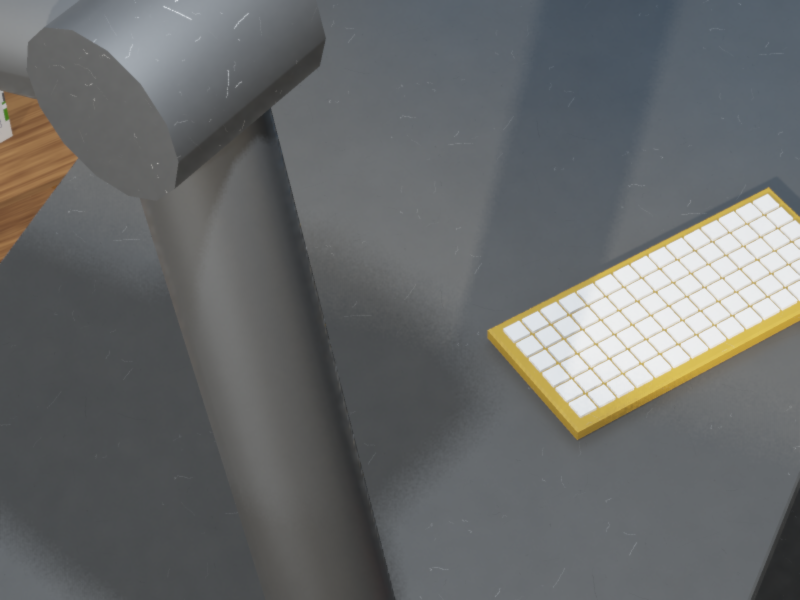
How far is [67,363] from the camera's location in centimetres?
190.2

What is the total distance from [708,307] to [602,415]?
150 mm

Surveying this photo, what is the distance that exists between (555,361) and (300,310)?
0.641 metres

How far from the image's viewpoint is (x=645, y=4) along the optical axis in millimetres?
2185

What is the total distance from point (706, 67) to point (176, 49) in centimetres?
109.4

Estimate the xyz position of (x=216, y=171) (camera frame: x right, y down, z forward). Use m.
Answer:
(-0.095, -0.067, 1.174)

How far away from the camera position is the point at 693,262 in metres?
1.942

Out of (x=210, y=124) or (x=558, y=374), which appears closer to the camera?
(x=210, y=124)

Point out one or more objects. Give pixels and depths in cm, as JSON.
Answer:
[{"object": "keyboard", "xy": [660, 315], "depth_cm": 190.3}]

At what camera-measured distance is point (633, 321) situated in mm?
1899

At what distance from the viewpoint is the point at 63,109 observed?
3.816 feet

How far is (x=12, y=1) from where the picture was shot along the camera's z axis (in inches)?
46.79

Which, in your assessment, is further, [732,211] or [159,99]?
[732,211]

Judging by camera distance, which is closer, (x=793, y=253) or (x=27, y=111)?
(x=793, y=253)

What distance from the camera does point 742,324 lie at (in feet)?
6.227

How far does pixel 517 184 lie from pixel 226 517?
0.436 meters

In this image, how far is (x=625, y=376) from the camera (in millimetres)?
1865

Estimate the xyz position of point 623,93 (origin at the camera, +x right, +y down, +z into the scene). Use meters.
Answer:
(0.208, -0.192, 2.104)
